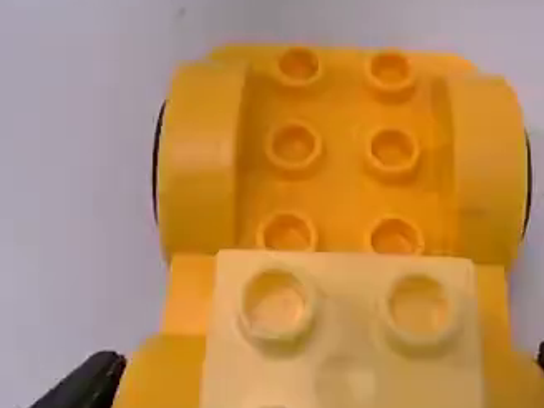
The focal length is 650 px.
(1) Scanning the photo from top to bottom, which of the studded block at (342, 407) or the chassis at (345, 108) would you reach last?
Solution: The studded block.
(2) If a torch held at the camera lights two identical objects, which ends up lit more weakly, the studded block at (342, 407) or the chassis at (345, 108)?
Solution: The chassis.
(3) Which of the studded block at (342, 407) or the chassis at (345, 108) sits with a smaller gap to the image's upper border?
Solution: The chassis.
